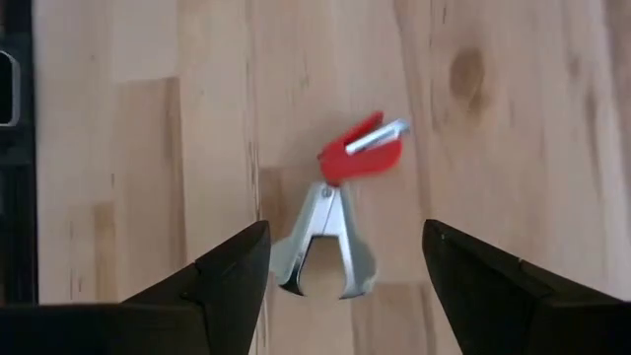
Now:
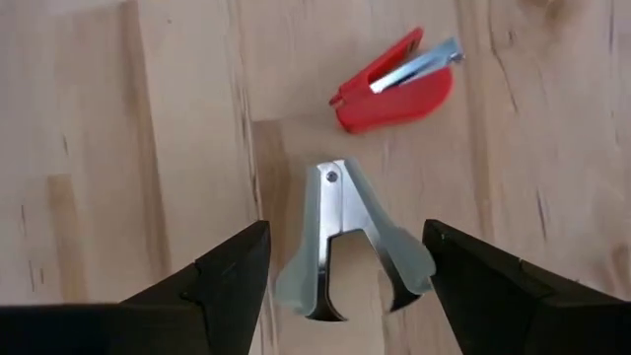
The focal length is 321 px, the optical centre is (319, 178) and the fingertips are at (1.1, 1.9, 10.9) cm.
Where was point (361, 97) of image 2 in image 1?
[339, 154]
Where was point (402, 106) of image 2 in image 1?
[368, 164]
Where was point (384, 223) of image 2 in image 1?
[353, 236]
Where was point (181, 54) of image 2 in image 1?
[210, 118]
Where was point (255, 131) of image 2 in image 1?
[261, 176]
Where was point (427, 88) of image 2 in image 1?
[384, 152]
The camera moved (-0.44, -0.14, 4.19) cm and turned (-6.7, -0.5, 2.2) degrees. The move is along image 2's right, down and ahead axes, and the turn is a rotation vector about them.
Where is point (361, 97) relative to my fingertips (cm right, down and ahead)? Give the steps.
In image 1: (339, 154)
Lens distortion: small
With the camera's turn undone = (339, 154) rotated by (6.7, 0.5, -2.2) degrees = (340, 115)
Shift in x = 340 - 361 = -21 px
Pixels from centre = 340 - 319 = 21 px
Depth = (focal length * move right - pixels from centre * move ahead) / shift = (321 * (-0.44) - 21 * 4.19) / (-21) = (-141.24 - 87.99) / (-21) = -229.23 / (-21) = 10.9 cm
Right of the camera = (x - centre x) * depth / focal length = (361 - 319) * 10.9 / 321 = 1.4 cm
Down from the camera = (y - centre y) * depth / focal length = (97 - 178) * 10.9 / 321 = -2.8 cm
Offset = (right, down, depth) - fingertips = (1.4, -2.8, 10.9) - (1.1, 1.9, 10.9) = (0.3, -4.7, 0.0) cm
Is that point where the fingertips would close? no
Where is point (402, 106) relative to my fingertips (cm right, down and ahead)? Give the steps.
In image 1: (368, 164)
Lens distortion: small
With the camera's turn undone = (368, 164) rotated by (6.7, 0.5, -2.2) degrees = (370, 124)
Shift in x = 370 - 402 = -32 px
Pixels from centre = 370 - 319 = 51 px
Depth = (focal length * move right - pixels from centre * move ahead) / shift = (321 * (-0.44) - 51 * 4.19) / (-32) = (-141.24 - 213.69) / (-32) = -354.93 / (-32) = 11.1 cm
Right of the camera = (x - centre x) * depth / focal length = (402 - 319) * 11.1 / 321 = 2.9 cm
Down from the camera = (y - centre y) * depth / focal length = (106 - 178) * 11.1 / 321 = -2.5 cm
Offset = (right, down, depth) - fingertips = (2.9, -2.5, 11.1) - (1.1, 1.9, 10.9) = (1.8, -4.4, 0.2) cm
Is that point where the fingertips would close? no
